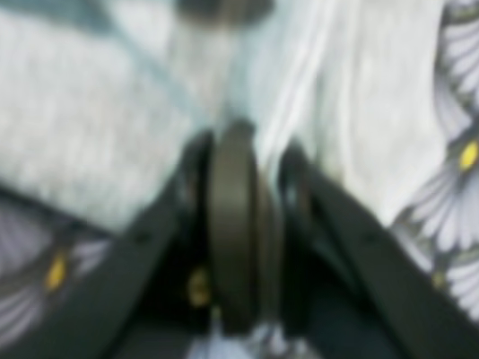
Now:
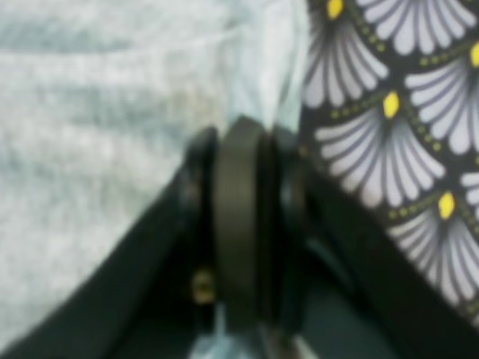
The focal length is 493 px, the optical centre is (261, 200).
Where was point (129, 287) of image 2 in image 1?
on the gripper
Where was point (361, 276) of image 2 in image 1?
on the gripper
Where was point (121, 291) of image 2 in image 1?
on the gripper
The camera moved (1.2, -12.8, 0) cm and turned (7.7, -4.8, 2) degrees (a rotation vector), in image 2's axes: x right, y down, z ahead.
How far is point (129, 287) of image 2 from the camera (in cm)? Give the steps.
Match in image 1: it moves with the camera, so can't triangulate
Estimated depth ≈ 7.2 cm
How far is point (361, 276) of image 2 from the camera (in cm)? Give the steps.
Match in image 1: it moves with the camera, so can't triangulate
Estimated depth ≈ 7.3 cm
